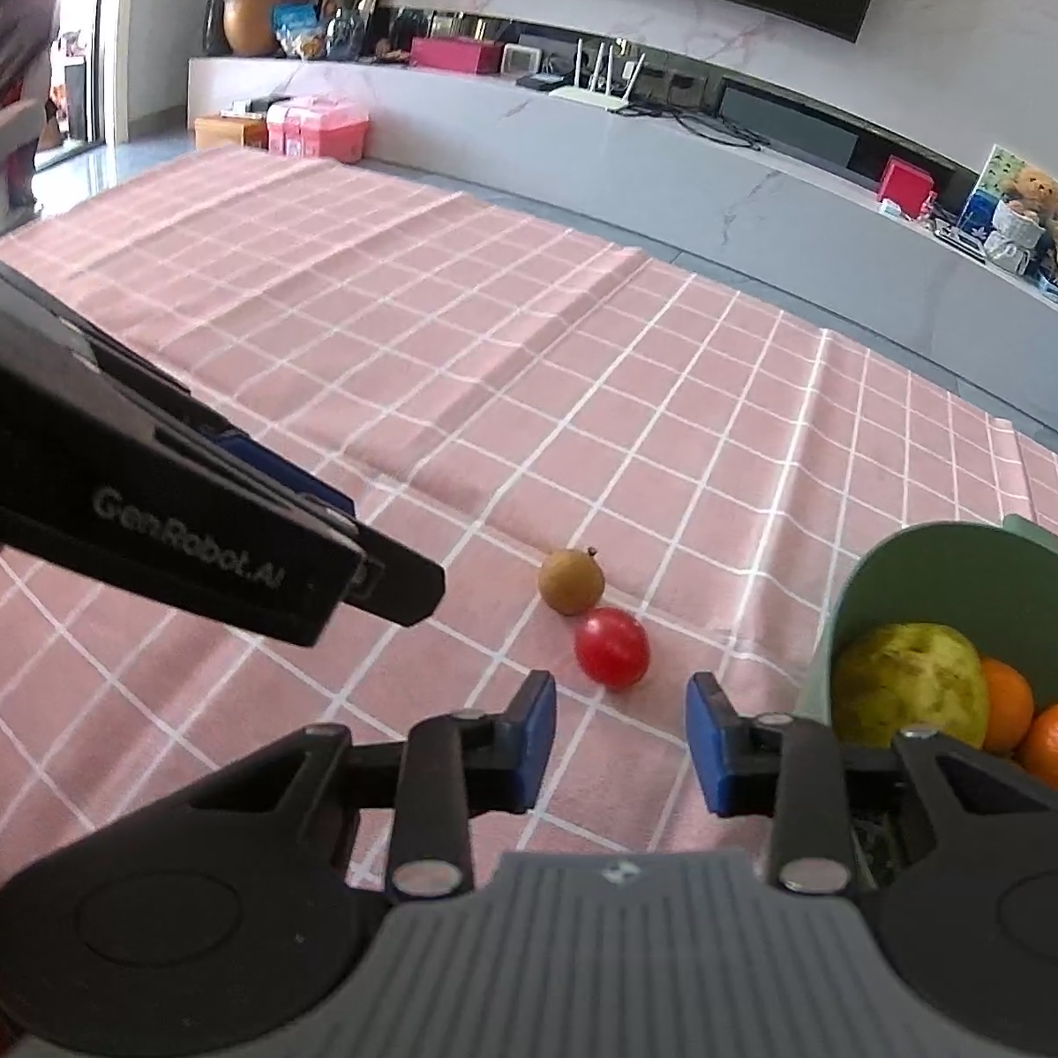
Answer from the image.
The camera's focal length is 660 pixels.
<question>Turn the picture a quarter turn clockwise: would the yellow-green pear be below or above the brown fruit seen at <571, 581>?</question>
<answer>below</answer>
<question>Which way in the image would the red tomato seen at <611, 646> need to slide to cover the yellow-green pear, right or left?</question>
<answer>right</answer>
